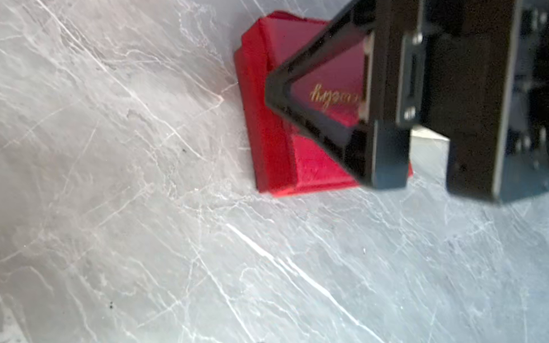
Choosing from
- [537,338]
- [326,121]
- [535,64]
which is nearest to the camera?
[535,64]

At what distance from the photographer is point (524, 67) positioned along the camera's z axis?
127 millimetres

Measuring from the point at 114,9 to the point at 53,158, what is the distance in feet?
0.274

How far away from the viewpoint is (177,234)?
18.1cm

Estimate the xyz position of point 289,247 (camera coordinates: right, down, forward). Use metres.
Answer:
(0.006, 0.039, 0.222)

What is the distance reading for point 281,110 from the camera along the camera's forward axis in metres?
0.186

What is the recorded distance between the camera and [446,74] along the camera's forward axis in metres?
0.133

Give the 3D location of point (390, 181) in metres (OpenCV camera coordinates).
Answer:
(0.037, 0.003, 0.144)

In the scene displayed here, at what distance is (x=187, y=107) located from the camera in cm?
19.7

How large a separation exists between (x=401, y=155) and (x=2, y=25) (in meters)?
0.173

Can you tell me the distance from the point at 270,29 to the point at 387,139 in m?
0.090

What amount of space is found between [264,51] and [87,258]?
0.427 feet

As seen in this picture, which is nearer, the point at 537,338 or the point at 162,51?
the point at 162,51

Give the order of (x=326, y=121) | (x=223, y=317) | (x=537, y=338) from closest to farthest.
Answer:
(x=326, y=121) < (x=223, y=317) < (x=537, y=338)

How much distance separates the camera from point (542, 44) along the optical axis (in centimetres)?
13.2

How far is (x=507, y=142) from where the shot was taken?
0.416ft

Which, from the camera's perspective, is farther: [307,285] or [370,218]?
[370,218]

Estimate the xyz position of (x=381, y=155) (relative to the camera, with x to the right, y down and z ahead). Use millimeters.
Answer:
(33, -5, 139)

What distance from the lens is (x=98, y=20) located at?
174 millimetres

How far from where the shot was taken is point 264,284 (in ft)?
0.680

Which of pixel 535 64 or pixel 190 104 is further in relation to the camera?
pixel 190 104

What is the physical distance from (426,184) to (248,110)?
0.156 m

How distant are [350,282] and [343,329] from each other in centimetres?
2.5
